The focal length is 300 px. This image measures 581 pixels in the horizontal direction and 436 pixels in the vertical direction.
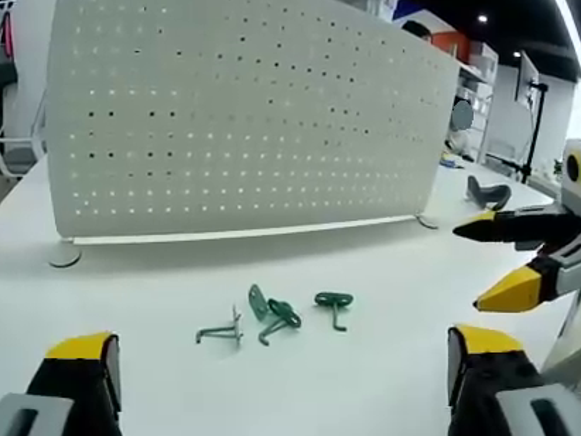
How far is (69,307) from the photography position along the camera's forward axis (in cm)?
24.2

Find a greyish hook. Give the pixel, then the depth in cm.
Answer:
(221,333), 27.6 cm

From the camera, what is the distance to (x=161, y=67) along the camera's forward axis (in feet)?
0.968

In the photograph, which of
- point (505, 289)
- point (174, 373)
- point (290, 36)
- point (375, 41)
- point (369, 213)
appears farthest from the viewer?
point (369, 213)

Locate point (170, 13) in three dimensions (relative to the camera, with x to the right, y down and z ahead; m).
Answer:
(-0.139, -0.235, 0.267)

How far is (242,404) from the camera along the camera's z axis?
8.18 inches

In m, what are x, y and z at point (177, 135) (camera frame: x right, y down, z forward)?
(-0.141, -0.102, 0.344)

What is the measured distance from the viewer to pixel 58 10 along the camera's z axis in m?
0.198

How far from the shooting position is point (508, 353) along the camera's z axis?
77mm

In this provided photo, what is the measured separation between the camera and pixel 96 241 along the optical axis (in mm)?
356

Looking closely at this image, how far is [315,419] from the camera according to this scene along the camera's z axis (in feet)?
0.668

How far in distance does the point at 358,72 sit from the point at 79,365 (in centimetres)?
47.2

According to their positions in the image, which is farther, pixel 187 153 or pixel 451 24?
pixel 451 24

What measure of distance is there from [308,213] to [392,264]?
0.161 metres

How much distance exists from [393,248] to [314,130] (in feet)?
0.796

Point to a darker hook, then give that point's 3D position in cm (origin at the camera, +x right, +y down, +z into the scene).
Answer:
[334,306], at (5.1, 10.4, 33.8)

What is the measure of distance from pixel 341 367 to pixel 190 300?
17.4 centimetres

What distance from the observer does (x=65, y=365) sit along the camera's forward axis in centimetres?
6.4

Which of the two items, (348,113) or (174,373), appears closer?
(174,373)

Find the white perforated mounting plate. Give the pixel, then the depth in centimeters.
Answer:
(229, 104), 35.5 centimeters
